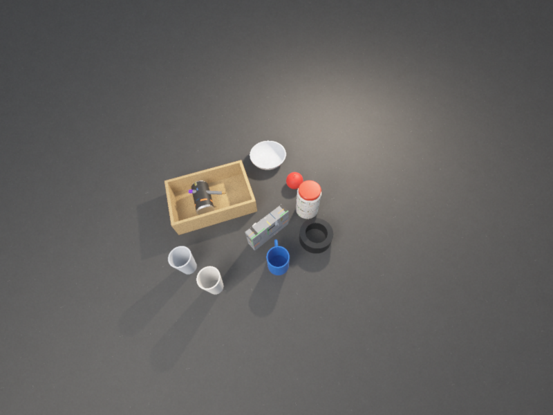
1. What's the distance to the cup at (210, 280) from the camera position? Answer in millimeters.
About 890 mm.
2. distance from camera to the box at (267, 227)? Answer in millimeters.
About 896 mm.
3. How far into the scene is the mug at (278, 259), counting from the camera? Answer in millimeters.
About 936 mm.
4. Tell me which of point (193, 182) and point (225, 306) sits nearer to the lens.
Point (225, 306).
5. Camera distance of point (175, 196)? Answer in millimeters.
About 1079 mm.
